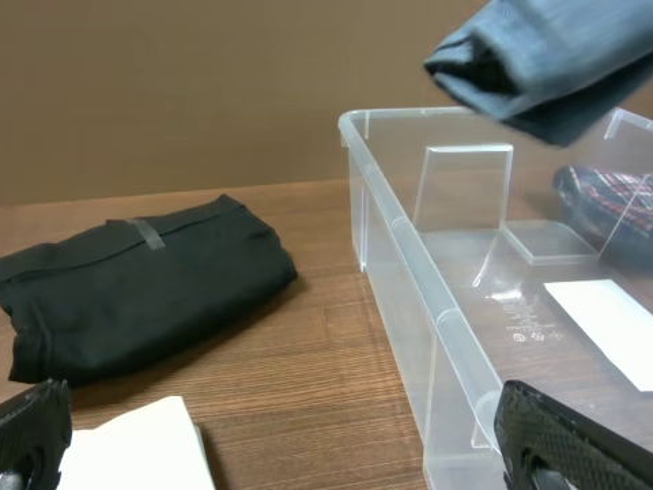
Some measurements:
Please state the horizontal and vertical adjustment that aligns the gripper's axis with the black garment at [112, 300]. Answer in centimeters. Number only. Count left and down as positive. (13.6, 11.7)
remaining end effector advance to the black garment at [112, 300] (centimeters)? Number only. 21.9
